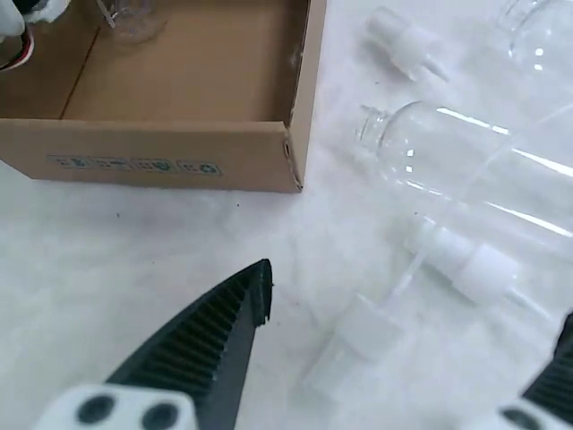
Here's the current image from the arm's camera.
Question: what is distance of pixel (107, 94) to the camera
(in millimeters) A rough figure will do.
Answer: 238

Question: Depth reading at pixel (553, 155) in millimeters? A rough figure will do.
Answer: 191

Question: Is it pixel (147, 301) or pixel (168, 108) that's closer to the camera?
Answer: pixel (147, 301)

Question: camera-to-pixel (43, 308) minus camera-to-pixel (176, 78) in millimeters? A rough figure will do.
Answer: -47

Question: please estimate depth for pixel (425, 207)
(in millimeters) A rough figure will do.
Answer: 189

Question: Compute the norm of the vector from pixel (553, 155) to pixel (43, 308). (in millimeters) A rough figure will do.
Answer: 251

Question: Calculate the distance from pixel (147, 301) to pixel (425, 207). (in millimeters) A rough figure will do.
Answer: 136

